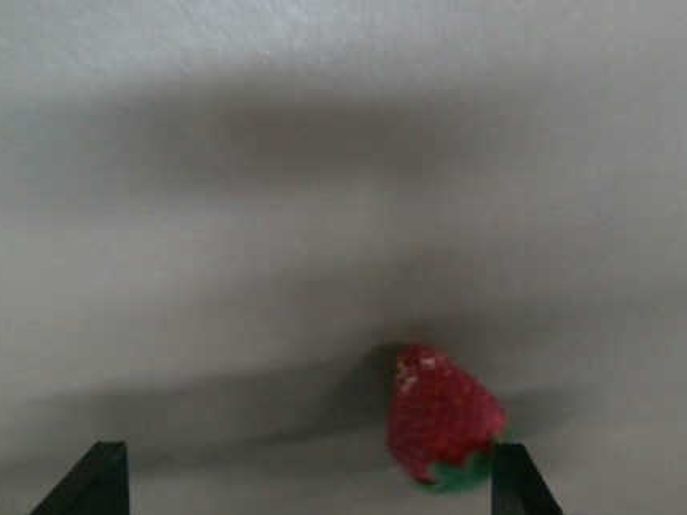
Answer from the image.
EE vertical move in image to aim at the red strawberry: up
